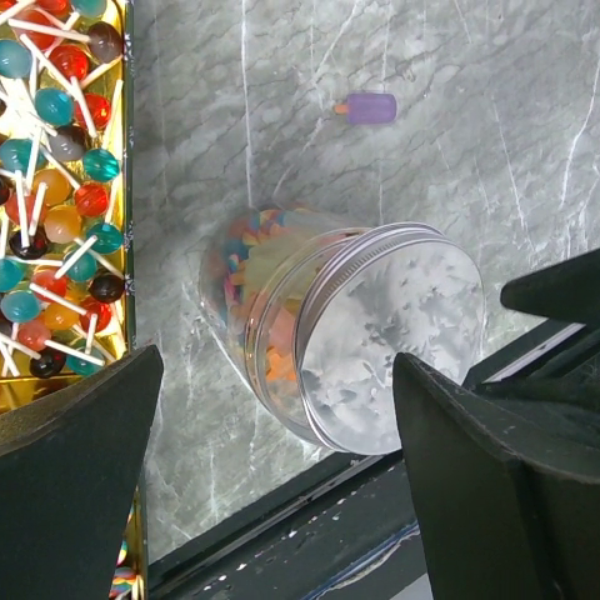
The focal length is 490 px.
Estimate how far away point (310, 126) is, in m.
0.248
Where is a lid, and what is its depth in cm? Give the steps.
Pixel: (400, 290)
Edge pixels: (307, 414), (462, 250)
Apparent size = √((462 - 307)² + (414 - 250)²) = 226 px
True size ≈ 7.6 cm
Distance from the camera = focal length · true size / apparent size = 490 · 7.6 / 226 = 16.5 cm
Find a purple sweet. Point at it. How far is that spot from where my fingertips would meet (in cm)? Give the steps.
Where the fingertips would meet: at (275, 361), depth ≈ 14.9 cm
Purple sweet: at (366, 106), depth ≈ 25.2 cm
Forward = object depth - fingertip depth = 25.2 - 14.9 = 10.3 cm
Right of the fingertips ≈ 4.3 cm
Down from the fingertips ≈ -11.9 cm
Distance = √(forward² + right² + down²) = √(10.3² + 4.3² + (-11.9)²) = 16.3 cm
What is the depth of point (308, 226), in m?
0.197
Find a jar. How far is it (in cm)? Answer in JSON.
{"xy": [314, 299], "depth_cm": 15.4}
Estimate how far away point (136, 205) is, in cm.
22.9
